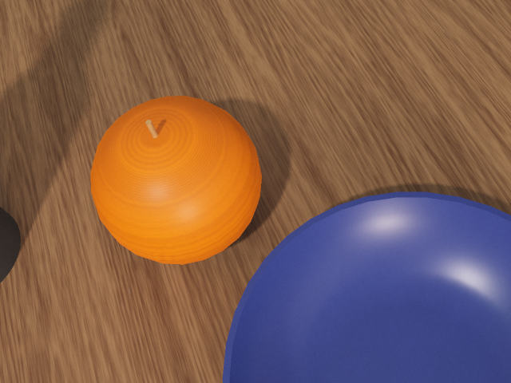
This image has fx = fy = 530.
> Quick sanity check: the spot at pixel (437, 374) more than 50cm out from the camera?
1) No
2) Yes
1) No
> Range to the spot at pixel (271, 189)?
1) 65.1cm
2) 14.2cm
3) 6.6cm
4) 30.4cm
4) 30.4cm
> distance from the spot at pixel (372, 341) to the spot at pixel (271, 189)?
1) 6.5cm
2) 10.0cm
2) 10.0cm
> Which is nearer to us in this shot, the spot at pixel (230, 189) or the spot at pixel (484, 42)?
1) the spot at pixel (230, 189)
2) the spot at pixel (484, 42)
1) the spot at pixel (230, 189)
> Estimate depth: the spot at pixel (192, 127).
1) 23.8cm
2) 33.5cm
1) 23.8cm
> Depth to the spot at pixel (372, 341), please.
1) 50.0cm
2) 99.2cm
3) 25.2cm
3) 25.2cm
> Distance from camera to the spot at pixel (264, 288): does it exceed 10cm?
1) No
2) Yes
2) Yes
